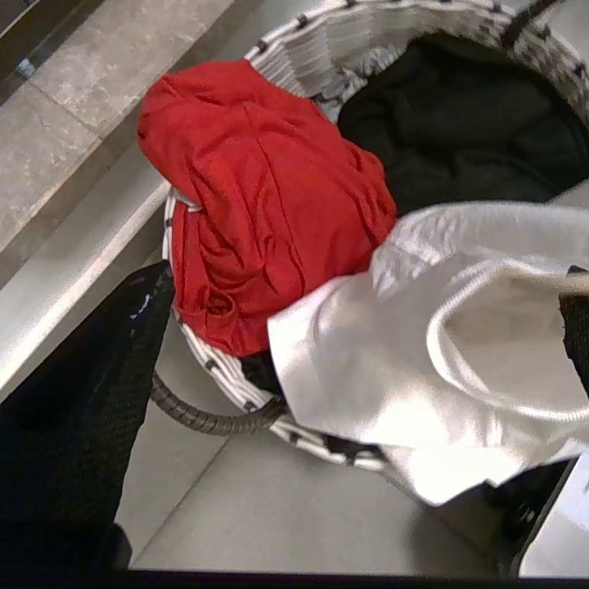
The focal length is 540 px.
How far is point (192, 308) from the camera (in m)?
0.40
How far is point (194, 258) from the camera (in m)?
0.40
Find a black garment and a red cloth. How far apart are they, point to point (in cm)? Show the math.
Black garment: pixel (471, 129), depth ≈ 41.8 cm
Red cloth: pixel (242, 144), depth ≈ 37.0 cm
Difference across the image ≈ 17.4 cm
Depth difference = 41.8 - 37.0 = 4.8 cm
Total distance = sqrt(difference across the image^2 + depth difference^2) = sqrt(17.4^2 + 4.8^2) = 18.0 cm
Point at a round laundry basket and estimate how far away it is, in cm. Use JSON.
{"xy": [318, 43], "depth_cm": 45.8}
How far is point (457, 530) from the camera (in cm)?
64.7
